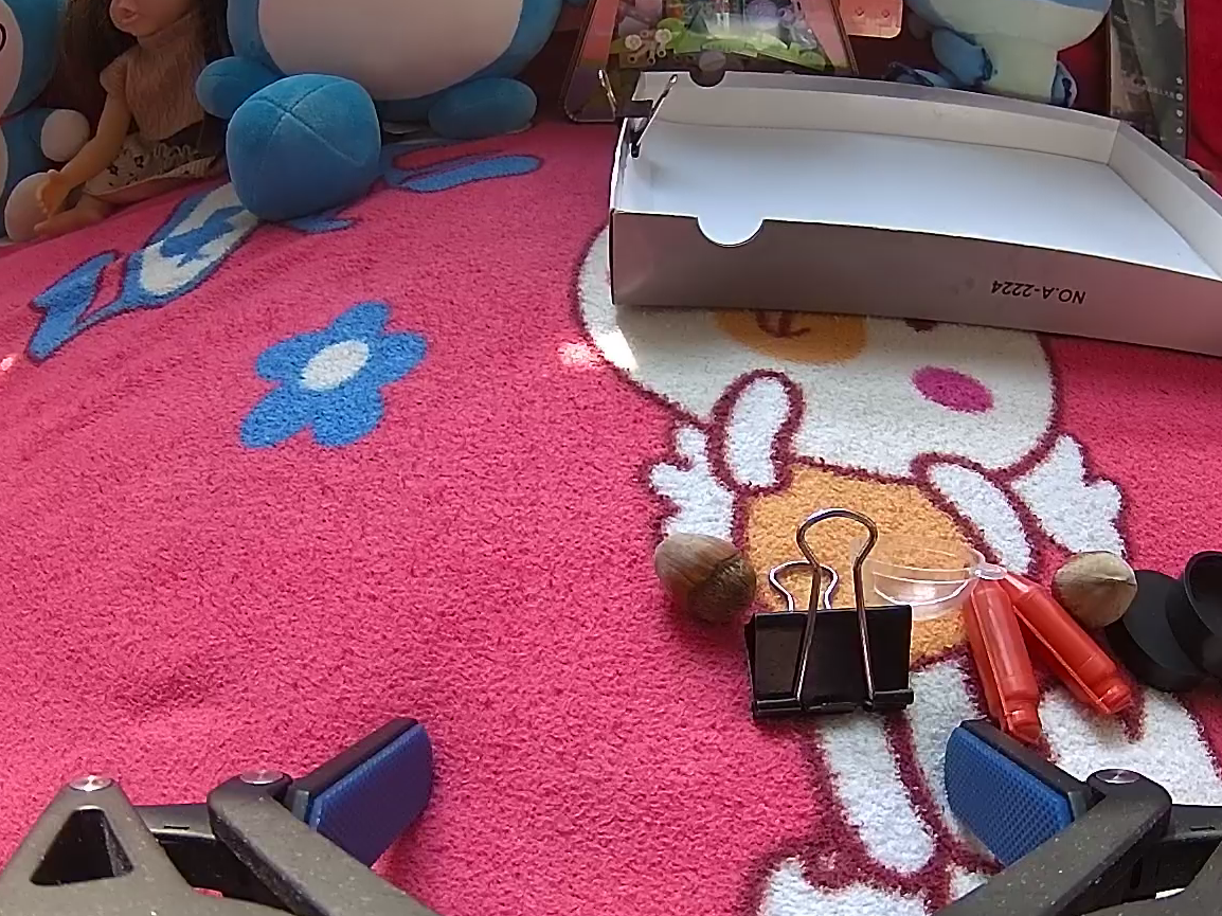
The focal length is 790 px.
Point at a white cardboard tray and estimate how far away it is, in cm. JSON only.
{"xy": [953, 281], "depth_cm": 24.7}
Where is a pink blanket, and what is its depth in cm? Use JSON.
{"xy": [275, 561], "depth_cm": 18.0}
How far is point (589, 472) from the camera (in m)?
0.205
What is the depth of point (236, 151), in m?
0.291
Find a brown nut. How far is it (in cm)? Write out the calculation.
Location: (704, 577)
Edge pixels: (666, 537), (740, 611)
Apparent size = √((740 − 666)² + (611 − 537)²) = 105 px
Real size ≈ 2.2 cm
Distance from the camera = focal length × real size / apparent size = 790 × 2.2 / 105 = 16.6 cm
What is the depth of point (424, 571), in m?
0.180
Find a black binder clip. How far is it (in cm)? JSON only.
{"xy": [828, 651], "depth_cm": 15.5}
